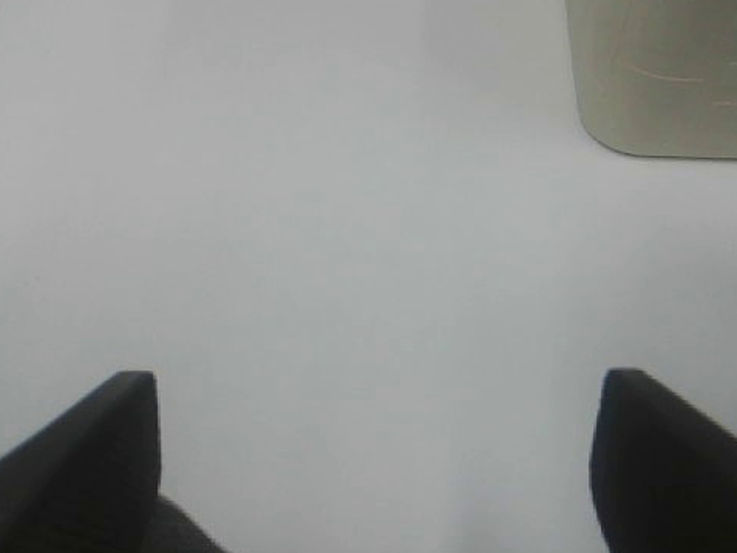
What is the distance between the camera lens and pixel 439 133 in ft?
1.36

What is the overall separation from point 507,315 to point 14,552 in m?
0.30

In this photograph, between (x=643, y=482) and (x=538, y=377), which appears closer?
(x=643, y=482)

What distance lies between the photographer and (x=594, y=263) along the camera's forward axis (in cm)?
37.4

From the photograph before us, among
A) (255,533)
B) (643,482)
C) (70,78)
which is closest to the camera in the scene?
(643,482)

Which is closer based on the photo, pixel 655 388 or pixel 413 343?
pixel 655 388

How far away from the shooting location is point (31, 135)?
41.3 cm

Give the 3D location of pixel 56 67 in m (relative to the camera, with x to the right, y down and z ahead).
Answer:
(-0.177, -0.119, 0.437)

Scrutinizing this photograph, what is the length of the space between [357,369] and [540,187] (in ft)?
0.45

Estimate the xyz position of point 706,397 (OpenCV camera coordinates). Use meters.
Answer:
(0.147, 0.052, 0.341)

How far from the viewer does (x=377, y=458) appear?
0.33 m

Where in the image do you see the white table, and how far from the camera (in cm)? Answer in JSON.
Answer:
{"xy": [269, 190], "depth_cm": 39.5}

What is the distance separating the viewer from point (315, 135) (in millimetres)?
413

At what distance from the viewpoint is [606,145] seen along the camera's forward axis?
41.0 centimetres

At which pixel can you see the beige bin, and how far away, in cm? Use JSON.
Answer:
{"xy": [716, 20], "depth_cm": 31.8}

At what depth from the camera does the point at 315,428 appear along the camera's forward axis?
335 mm

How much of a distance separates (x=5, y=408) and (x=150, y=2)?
0.26 metres

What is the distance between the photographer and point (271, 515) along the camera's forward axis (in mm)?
318

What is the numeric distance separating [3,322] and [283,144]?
160mm
